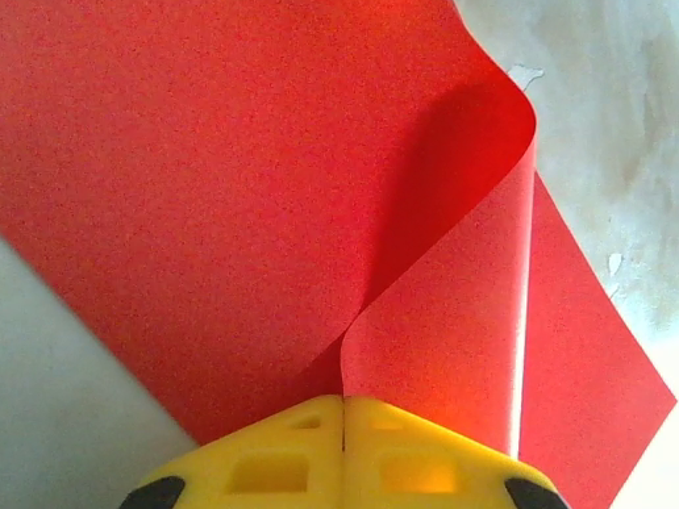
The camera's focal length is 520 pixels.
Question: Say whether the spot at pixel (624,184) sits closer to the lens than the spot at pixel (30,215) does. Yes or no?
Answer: no

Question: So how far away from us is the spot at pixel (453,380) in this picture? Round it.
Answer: 11 cm

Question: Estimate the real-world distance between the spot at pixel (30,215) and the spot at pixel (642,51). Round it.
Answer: 19 cm

